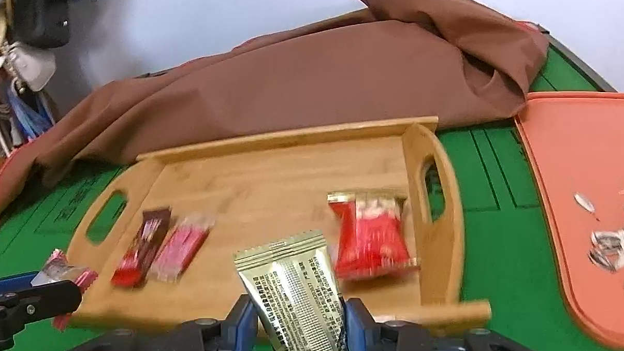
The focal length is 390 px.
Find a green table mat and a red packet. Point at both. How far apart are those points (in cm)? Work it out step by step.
Green table mat: pixel (526, 317), depth ≈ 22.8 cm
Red packet: pixel (371, 234), depth ≈ 26.4 cm
Offset across the image ≈ 12.2 cm
Depth offset = 26.4 - 22.8 = 3.6 cm
Total distance = √(offset across the image² + depth offset²) = √(12.2² + 3.6²) = 12.7 cm
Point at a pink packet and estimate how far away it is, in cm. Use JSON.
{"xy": [183, 251], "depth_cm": 33.1}
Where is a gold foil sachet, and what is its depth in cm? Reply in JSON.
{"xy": [301, 306], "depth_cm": 13.8}
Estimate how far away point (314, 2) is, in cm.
83.2
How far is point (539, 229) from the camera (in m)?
0.281
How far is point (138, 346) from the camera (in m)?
0.085
